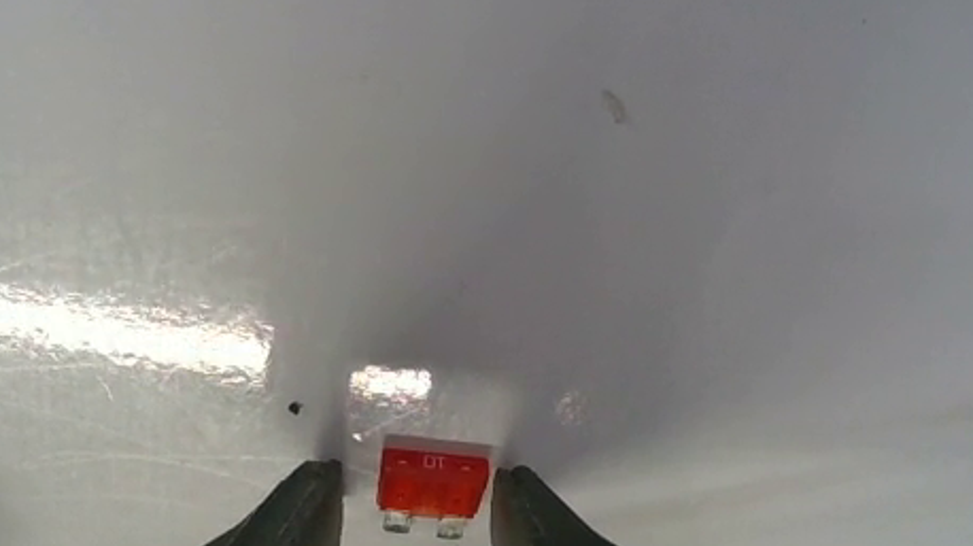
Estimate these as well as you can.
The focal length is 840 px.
Euclidean distance to the red fuse at (432, 479) from fingertips (centimeters): 0.7
